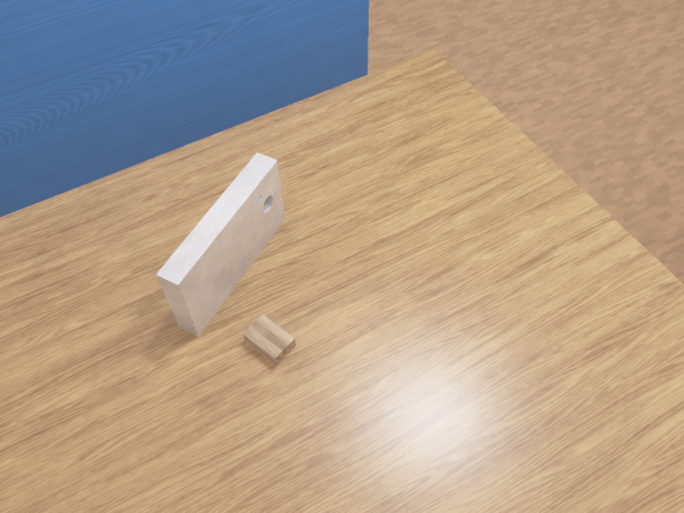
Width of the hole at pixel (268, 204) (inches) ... 1.0
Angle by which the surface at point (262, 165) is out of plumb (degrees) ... 90
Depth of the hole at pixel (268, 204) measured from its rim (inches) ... 0.4
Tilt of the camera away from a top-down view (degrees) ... 36
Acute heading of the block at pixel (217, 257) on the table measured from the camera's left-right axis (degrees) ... 62
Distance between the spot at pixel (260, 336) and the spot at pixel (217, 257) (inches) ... 4.4
